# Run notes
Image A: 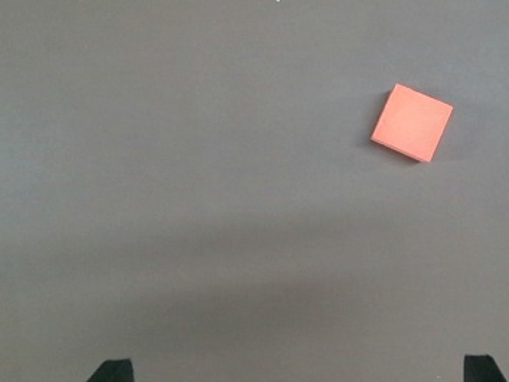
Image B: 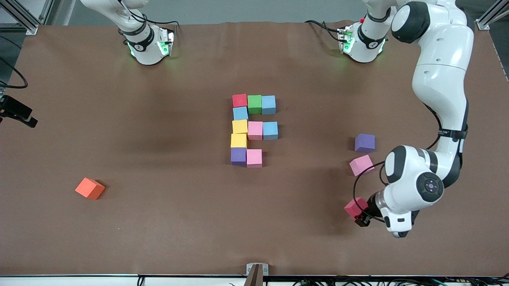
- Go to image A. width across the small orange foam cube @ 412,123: 7 cm
